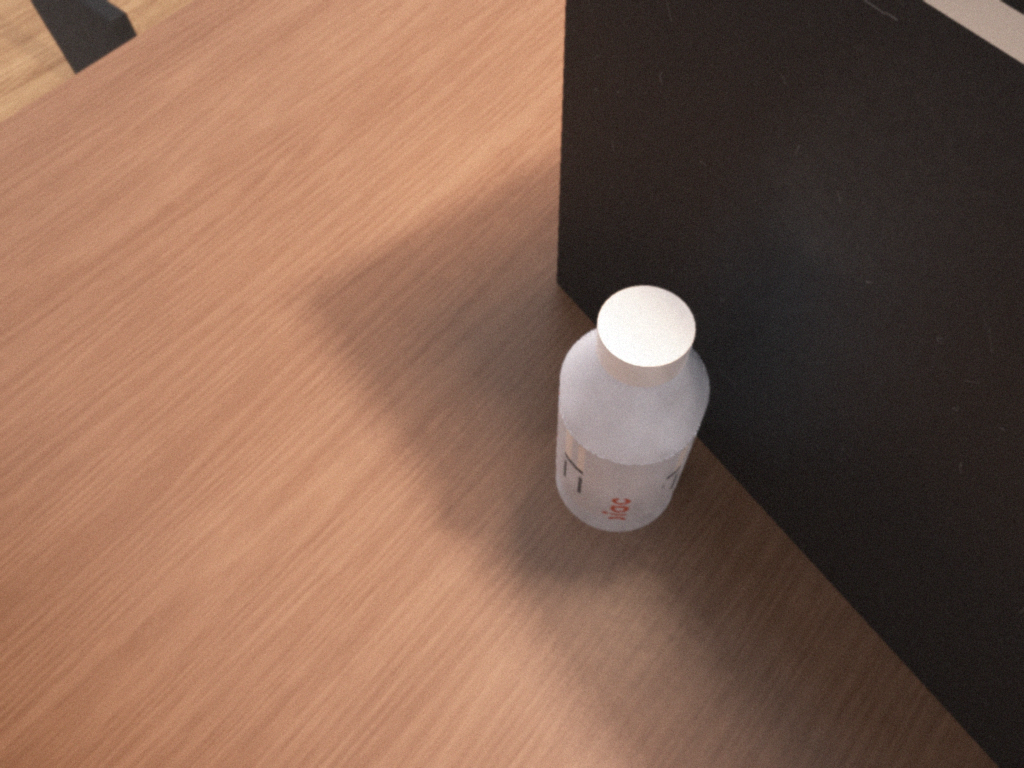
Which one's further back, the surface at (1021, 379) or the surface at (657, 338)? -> The surface at (657, 338).
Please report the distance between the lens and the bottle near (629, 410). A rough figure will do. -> 26 centimeters.
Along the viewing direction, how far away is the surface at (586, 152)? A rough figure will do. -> 31 centimeters.
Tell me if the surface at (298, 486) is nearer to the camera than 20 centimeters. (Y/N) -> N.
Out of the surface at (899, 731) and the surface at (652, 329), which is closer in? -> The surface at (652, 329).
